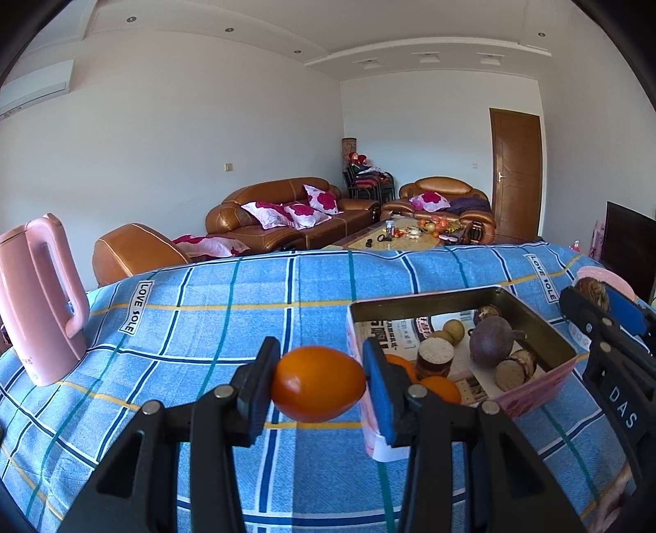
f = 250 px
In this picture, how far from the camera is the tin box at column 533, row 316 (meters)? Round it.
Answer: 0.2 meters
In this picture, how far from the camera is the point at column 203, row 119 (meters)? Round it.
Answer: 2.0 meters
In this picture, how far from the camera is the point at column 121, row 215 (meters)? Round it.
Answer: 1.6 meters
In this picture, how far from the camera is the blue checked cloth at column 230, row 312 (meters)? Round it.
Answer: 0.3 meters
